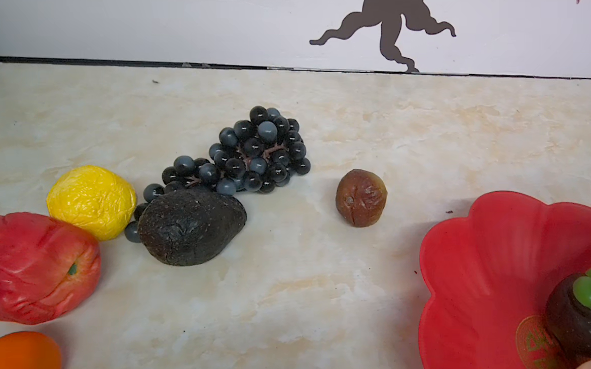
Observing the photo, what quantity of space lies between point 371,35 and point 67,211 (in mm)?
472

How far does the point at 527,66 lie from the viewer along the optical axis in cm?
59.8

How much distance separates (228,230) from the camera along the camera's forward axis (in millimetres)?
304

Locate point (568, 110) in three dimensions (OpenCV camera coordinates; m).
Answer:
(0.446, -0.116, 0.487)

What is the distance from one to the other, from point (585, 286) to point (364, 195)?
0.624ft

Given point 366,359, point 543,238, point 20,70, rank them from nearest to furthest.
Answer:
point 366,359, point 543,238, point 20,70

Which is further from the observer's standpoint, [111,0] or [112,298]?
[111,0]

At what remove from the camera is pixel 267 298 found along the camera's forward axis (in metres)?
0.29

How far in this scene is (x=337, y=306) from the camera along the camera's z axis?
0.28m

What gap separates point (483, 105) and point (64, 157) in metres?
0.54

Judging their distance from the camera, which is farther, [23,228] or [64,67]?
[64,67]

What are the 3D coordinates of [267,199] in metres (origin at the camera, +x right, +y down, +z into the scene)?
(-0.025, 0.016, 0.363)

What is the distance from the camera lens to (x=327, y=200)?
0.36 m

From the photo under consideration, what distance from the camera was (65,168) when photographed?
1.313ft

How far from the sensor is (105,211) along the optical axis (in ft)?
1.00

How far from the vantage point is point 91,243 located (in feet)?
0.94

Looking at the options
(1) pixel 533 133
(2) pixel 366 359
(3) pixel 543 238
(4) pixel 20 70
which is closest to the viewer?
(2) pixel 366 359

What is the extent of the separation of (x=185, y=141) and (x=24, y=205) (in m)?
0.15

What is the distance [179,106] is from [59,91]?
142 mm

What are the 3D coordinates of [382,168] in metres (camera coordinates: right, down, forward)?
(0.106, -0.018, 0.396)

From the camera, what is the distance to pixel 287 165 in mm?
372

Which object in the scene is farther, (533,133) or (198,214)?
(533,133)

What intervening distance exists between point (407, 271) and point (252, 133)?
192 millimetres
